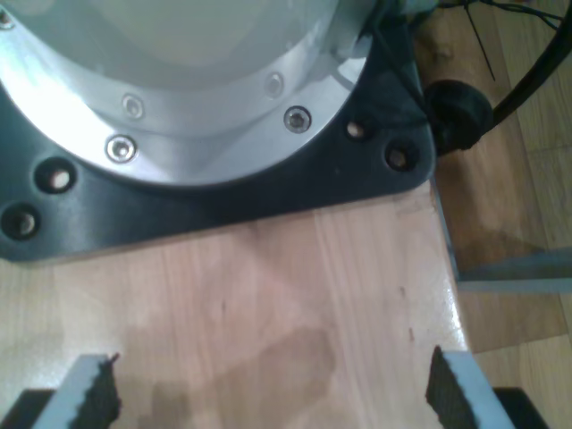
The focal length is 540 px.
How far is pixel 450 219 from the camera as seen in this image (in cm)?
95.1

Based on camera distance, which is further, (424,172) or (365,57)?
(424,172)

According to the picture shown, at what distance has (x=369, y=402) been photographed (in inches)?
7.08

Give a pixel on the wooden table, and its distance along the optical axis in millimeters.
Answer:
[269,296], 180 millimeters

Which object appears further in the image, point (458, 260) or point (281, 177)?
point (458, 260)

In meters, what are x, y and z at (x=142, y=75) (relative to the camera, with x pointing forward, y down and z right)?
(0.095, -0.025, -0.025)

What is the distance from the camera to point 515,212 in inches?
38.00

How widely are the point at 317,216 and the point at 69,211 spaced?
0.080m

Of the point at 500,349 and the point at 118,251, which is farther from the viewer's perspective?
the point at 500,349

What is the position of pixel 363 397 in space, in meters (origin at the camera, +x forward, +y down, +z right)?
(0.180, 0.059, 0.025)

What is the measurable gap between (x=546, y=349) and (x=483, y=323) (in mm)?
112

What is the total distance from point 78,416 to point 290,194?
86mm

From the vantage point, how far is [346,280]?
18.4 centimetres

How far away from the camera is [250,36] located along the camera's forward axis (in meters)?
0.089

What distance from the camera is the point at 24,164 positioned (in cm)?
17.4

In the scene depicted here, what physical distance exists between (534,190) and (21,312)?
95.9 centimetres

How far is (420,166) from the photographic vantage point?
0.613 ft

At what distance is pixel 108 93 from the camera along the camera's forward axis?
0.345ft
